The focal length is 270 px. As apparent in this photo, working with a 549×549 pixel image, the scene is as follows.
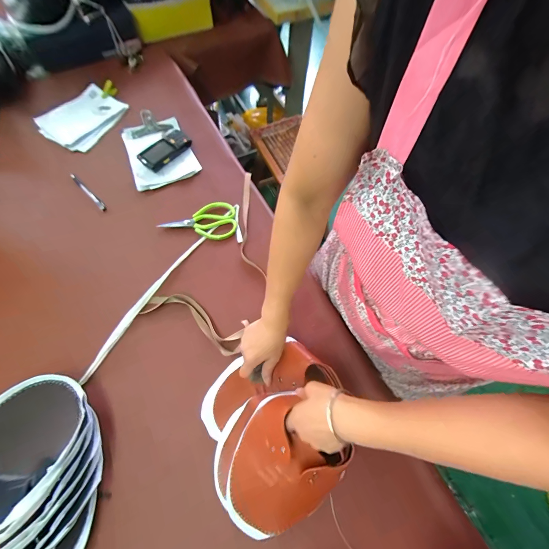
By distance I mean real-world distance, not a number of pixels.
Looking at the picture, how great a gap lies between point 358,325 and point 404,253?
0.297 m

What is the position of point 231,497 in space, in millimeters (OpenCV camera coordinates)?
(-71, 372, 444)

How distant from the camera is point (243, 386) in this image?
1.679ft

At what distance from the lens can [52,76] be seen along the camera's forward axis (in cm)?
91.3

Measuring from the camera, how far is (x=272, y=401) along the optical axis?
47.2cm

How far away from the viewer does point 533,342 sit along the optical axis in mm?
171

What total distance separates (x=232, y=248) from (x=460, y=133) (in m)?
0.530

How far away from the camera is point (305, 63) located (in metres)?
1.439

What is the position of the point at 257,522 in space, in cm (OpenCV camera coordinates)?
(-2.7, 39.8, 42.6)

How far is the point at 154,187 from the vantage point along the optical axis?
71.5cm

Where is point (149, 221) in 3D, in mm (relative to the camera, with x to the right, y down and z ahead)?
(-344, -147, 733)

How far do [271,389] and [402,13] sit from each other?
52.0cm

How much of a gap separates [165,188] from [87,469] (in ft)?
2.034

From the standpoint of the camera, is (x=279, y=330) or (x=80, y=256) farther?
(x=80, y=256)

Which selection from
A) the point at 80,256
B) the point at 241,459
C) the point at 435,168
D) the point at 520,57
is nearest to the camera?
the point at 520,57

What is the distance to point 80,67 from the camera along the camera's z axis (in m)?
0.898

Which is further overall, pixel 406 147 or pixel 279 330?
pixel 279 330

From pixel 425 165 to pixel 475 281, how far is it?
0.285 feet

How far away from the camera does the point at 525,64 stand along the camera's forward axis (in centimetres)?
13.7

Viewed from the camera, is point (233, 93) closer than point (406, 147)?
No

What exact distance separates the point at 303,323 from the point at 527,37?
50.1cm

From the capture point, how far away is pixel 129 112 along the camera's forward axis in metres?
0.837

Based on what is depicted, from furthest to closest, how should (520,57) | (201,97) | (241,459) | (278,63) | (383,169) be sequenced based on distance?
1. (278,63)
2. (201,97)
3. (241,459)
4. (383,169)
5. (520,57)
